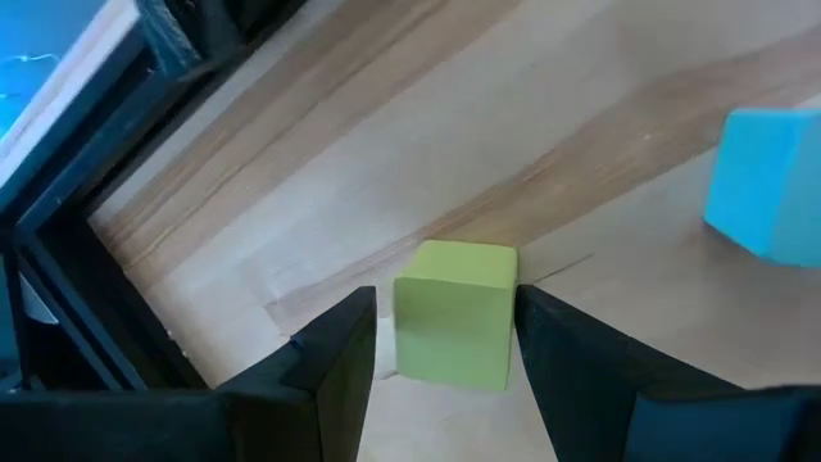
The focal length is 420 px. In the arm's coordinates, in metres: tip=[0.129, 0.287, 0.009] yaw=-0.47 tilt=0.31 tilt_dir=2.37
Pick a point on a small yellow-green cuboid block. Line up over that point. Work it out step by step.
Small yellow-green cuboid block: pixel (457, 312)
Spot straight below the gripper: (451, 307)
Offset right in the image ≈ 0.003 m
Offset up in the image ≈ 0.001 m
Image right, in the arm's axes = (cos(yaw), sin(yaw)) = (cos(-0.47), sin(-0.47)) = (0.892, -0.453)
Image up, in the arm's axes = (-sin(yaw), cos(yaw)) = (0.453, 0.892)
Move = offset right × image right + offset up × image up = 0.003 × (0.892, -0.453) + 0.001 × (0.453, 0.892) = (0.003, 0.000) m
Target = tip + move = (0.129, 0.287) + (0.003, 0.000) = (0.132, 0.287) m
Length of the move = √(0.003² + 0.000²) = 0.003 m
Lined up before moving (within 0.02 m)? 0.003 < 0.02, so yes
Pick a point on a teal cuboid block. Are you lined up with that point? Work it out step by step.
Teal cuboid block: pixel (767, 184)
Spot straight below the gripper: (451, 307)
Offset right in the image ≈ 0.063 m
Offset up in the image ≈ 0.035 m
Image right, in the arm's axes = (cos(yaw), sin(yaw)) = (cos(-0.47), sin(-0.47)) = (0.892, -0.453)
Image up, in the arm's axes = (-sin(yaw), cos(yaw)) = (0.453, 0.892)
Move = offset right × image right + offset up × image up = 0.063 × (0.892, -0.453) + 0.035 × (0.453, 0.892) = (0.072, 0.003) m
Target = tip + move = (0.129, 0.287) + (0.072, 0.003) = (0.201, 0.290) m
Length of the move = √(0.072² + 0.003²) = 0.072 m
Lined up (within 0.02 m)? 0.072 ≥ 0.02, so no
